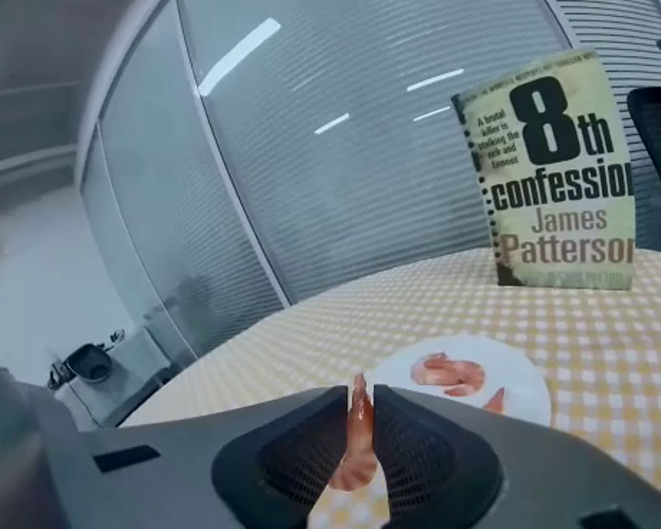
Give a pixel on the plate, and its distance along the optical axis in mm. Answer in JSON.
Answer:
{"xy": [519, 378], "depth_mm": 114}

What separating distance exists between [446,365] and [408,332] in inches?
3.37

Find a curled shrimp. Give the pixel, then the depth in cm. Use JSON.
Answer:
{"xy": [451, 373], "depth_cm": 15.4}

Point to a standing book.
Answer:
(559, 180)

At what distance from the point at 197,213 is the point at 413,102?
34.31 inches

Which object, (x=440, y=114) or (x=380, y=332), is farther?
(x=440, y=114)

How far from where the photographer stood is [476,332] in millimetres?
189

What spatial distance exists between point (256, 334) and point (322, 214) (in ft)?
1.23

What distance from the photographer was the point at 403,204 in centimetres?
53.8

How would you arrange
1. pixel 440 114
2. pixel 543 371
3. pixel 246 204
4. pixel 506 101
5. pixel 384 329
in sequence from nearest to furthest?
pixel 543 371 < pixel 506 101 < pixel 384 329 < pixel 440 114 < pixel 246 204

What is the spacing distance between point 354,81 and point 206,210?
702mm

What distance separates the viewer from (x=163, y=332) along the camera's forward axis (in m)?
1.50

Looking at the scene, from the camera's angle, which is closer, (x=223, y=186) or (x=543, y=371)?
(x=543, y=371)

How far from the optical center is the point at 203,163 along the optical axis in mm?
754

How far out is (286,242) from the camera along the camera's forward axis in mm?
725

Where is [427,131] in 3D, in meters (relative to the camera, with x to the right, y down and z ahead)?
(0.224, -0.326, 0.453)

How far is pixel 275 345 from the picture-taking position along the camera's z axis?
376 millimetres

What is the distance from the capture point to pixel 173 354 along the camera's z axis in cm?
158.2

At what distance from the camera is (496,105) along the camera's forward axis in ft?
0.55

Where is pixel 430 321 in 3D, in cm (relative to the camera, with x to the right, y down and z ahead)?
(12.5, 7.1, 25.0)
